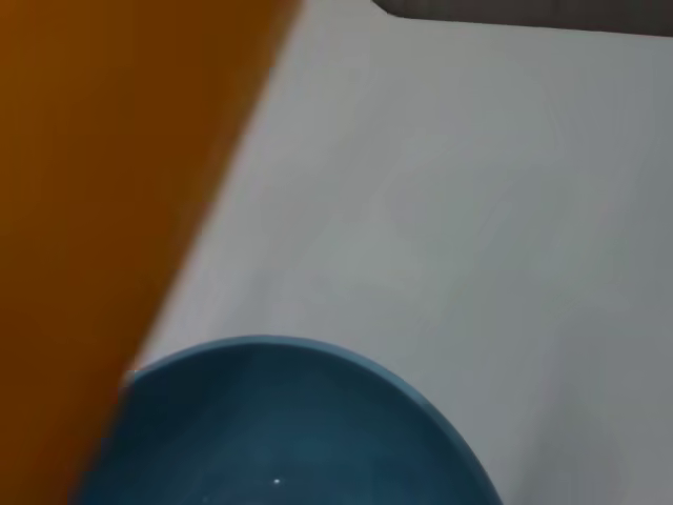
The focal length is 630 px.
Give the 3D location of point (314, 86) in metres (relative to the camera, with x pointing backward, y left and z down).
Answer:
(-0.458, 0.021, -0.120)

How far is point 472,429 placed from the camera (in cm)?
29.1

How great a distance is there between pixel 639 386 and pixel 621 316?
35 mm

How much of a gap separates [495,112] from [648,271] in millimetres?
139

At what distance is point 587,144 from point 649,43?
86 mm

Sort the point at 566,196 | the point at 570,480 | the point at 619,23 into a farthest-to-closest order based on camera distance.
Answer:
the point at 619,23
the point at 566,196
the point at 570,480

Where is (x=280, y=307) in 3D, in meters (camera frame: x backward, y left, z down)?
(-0.358, 0.036, 0.030)

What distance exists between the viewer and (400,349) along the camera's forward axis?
0.323m

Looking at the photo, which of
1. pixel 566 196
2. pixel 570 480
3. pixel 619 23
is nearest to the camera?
pixel 570 480

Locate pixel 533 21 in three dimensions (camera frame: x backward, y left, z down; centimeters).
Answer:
(-45.0, -13.3, -16.3)

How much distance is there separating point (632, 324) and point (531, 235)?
6.9cm

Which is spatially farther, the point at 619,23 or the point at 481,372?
the point at 619,23

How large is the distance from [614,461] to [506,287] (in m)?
0.096

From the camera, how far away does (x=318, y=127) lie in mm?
434

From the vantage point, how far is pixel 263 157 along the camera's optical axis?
432 mm

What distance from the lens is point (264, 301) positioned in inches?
14.29

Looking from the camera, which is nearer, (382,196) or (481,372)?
(481,372)

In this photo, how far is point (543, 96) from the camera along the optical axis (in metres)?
0.393

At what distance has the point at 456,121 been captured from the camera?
1.317ft

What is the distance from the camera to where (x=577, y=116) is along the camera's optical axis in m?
0.377

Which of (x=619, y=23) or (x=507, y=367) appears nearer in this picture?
(x=507, y=367)

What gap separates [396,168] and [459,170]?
1.52 inches

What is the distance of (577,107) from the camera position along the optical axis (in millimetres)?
380
